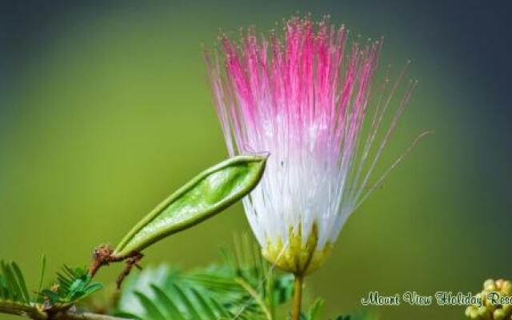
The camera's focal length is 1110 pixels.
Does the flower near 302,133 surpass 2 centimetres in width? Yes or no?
Yes.

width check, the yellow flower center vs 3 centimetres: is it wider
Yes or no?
No.

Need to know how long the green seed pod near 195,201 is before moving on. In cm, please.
2.7 centimetres.

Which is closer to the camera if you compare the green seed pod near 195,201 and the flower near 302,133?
The green seed pod.

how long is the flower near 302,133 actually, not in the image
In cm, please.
4.8 centimetres.

